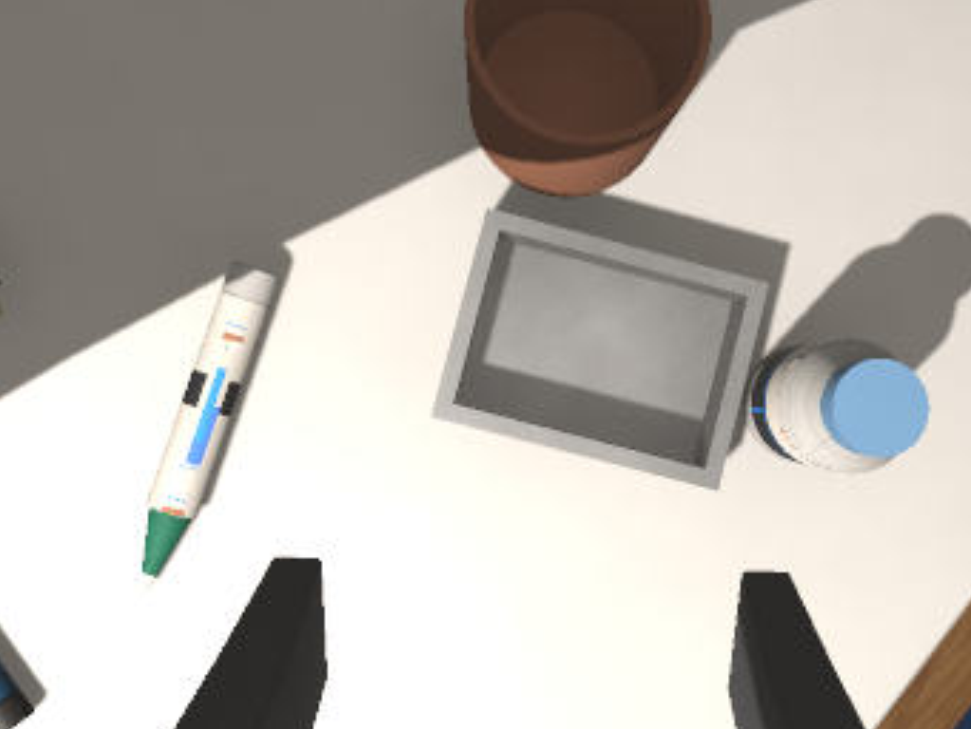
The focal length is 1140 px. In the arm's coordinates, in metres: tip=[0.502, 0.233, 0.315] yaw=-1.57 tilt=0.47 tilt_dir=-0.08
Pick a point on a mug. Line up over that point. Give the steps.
Mug: pixel (588, 38)
Where the gripper would land: (502, 473)
Offset right in the picture ~ 0.026 m
Offset up in the picture ~ 0.167 m
Picture right, in the arm's axes = (cos(yaw), sin(yaw)) = (cos(-1.57), sin(-1.57)) = (0.001, -1.000)
Picture up, in the arm's axes = (-sin(yaw), cos(yaw)) = (1.000, 0.001)
Move = offset right * picture right + offset up * picture up = 0.026 * (0.001, -1.000) + 0.167 * (1.000, 0.001) = (0.167, -0.026) m
Goal = tip + move = (0.502, 0.233) + (0.167, -0.026) = (0.669, 0.207) m
Distance to move = sqrt(0.167**2 + (-0.026)**2) = 0.169 m
Lined up already (within 0.02 m)? 0.169 >= 0.02, so no
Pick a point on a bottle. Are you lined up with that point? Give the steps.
Bottle: pixel (835, 405)
Where the gripper would land: (502, 473)
Offset right in the picture ~ 0.098 m
Offset up in the picture ~ 0.030 m
Picture right, in the arm's axes = (cos(yaw), sin(yaw)) = (cos(-1.57), sin(-1.57)) = (0.001, -1.000)
Picture up, in the arm's axes = (-sin(yaw), cos(yaw)) = (1.000, 0.001)
Move = offset right * picture right + offset up * picture up = 0.098 * (0.001, -1.000) + 0.030 * (1.000, 0.001) = (0.030, -0.098) m
Goal = tip + move = (0.502, 0.233) + (0.030, -0.098) = (0.532, 0.135) m
Distance to move = sqrt(0.030**2 + (-0.098)**2) = 0.102 m
Lined up (within 0.02 m)? 0.102 >= 0.02, so no
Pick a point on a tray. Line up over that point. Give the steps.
Tray: pixel (602, 348)
Where the gripper would land: (502, 473)
Offset right in the picture ~ 0.036 m
Offset up in the picture ~ 0.048 m
Picture right, in the arm's axes = (cos(yaw), sin(yaw)) = (cos(-1.57), sin(-1.57)) = (0.001, -1.000)
Picture up, in the arm's axes = (-sin(yaw), cos(yaw)) = (1.000, 0.001)
Move = offset right * picture right + offset up * picture up = 0.036 * (0.001, -1.000) + 0.048 * (1.000, 0.001) = (0.048, -0.036) m
Goal = tip + move = (0.502, 0.233) + (0.048, -0.036) = (0.550, 0.197) m
Distance to move = sqrt(0.048**2 + (-0.036)**2) = 0.060 m
Lined up already (within 0.02 m)? 0.060 >= 0.02, so no
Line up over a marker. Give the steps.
Marker: pixel (206, 411)
Where the gripper would land: (502, 473)
Offset right in the picture ~ -0.106 m
Offset up in the picture ~ 0.020 m
Picture right, in the arm's axes = (cos(yaw), sin(yaw)) = (cos(-1.57), sin(-1.57)) = (0.001, -1.000)
Picture up, in the arm's axes = (-sin(yaw), cos(yaw)) = (1.000, 0.001)
Move = offset right * picture right + offset up * picture up = -0.106 * (0.001, -1.000) + 0.020 * (1.000, 0.001) = (0.020, 0.106) m
Goal = tip + move = (0.502, 0.233) + (0.020, 0.106) = (0.522, 0.339) m
Distance to move = sqrt(0.020**2 + 0.106**2) = 0.108 m
Lined up already (within 0.02 m)? 0.108 >= 0.02, so no
